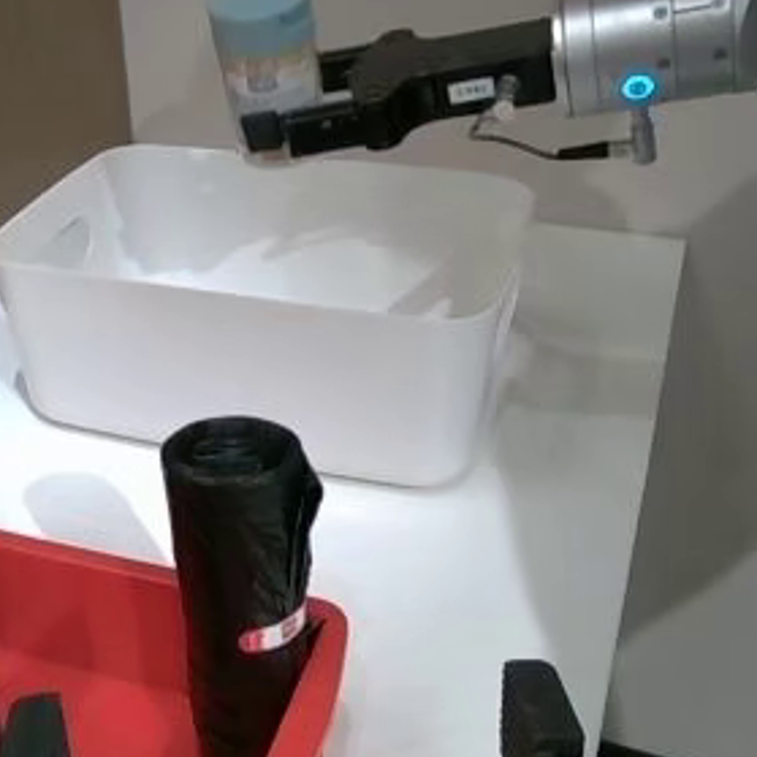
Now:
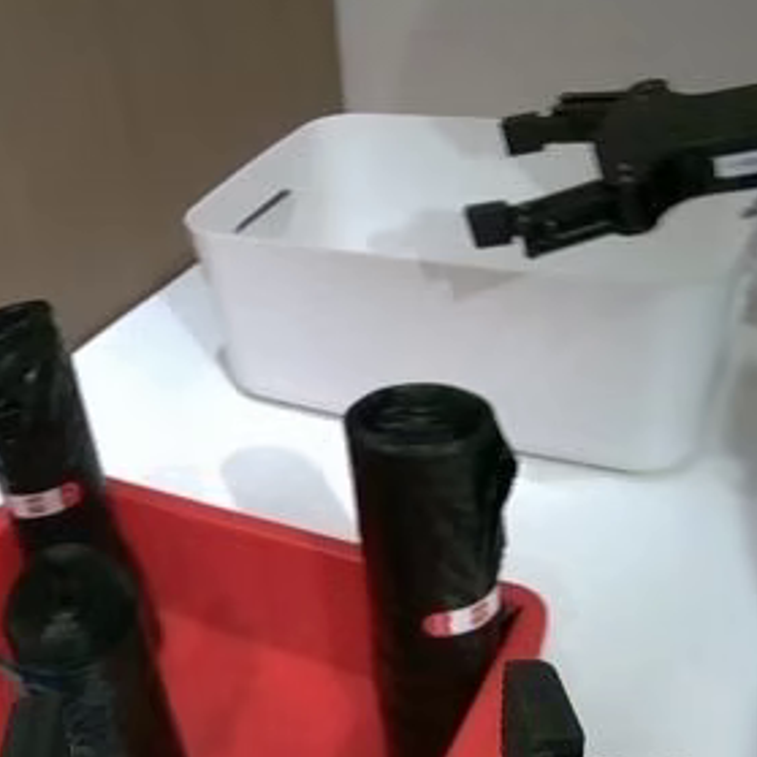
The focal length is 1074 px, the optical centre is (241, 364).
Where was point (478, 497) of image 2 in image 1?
[287, 522]
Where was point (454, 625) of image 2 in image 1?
[266, 641]
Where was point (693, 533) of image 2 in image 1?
[469, 540]
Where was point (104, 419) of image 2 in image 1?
out of view
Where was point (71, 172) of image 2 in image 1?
out of view
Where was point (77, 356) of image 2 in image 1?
out of view
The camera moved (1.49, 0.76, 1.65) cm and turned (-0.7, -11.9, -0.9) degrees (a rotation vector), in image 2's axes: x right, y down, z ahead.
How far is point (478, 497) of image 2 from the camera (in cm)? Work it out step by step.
Match in image 1: (287, 522)
Lens distortion: small
With the camera's turn undone = (287, 522) rotated by (0.7, 11.9, 0.9) degrees = (513, 516)
Parallax in x = 513 - 478 = 35 px
Pixels from centre = 513 - 241 = 272 px
Depth = (focal length × move right - pixels from centre × move ahead) / parallax = (1074 × 1.49 - 272 × 1.65) / 35 = (1600.26 - 448.8) / 35 = 1151.46 / 35 = 32.9 cm
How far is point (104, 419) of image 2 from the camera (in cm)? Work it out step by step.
Match in image 1: out of view, so can't triangulate
Depth ≈ 66.2 cm
